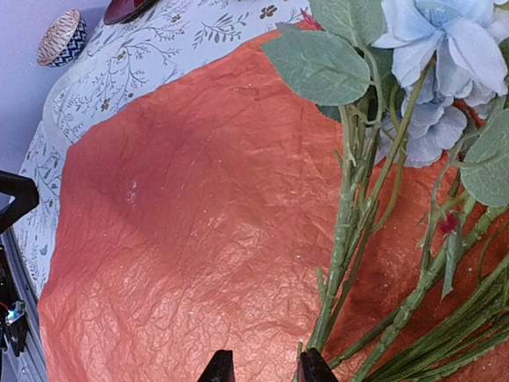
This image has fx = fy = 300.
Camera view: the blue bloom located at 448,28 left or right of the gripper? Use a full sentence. To reach the blue bloom located at 448,28, the hand has to go right.
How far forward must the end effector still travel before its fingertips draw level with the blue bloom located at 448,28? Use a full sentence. Measured along the approach axis, the fingertips are short of the blue bloom located at 448,28 by 3.6 centimeters.
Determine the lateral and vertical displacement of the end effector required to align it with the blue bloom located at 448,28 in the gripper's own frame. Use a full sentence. The alignment correction needed for the blue bloom located at 448,28 in gripper coordinates is 6.5 centimeters to the right and 11.2 centimeters up.
